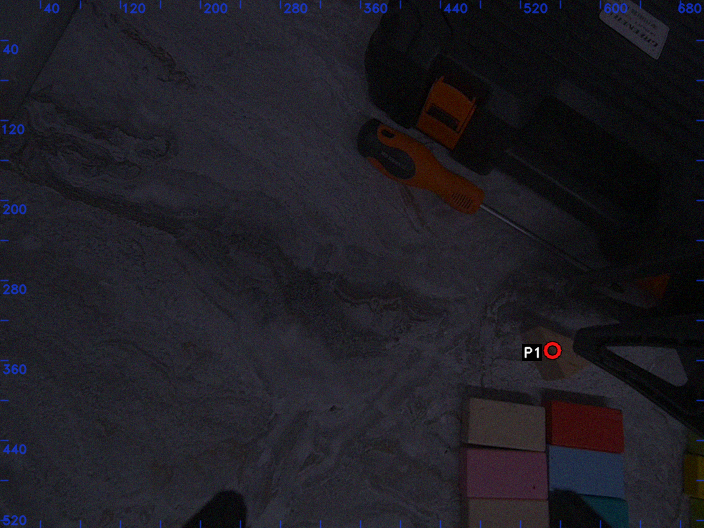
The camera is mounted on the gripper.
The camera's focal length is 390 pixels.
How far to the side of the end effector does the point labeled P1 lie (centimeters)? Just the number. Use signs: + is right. 11.5
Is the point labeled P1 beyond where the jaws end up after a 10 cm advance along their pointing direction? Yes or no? Yes.
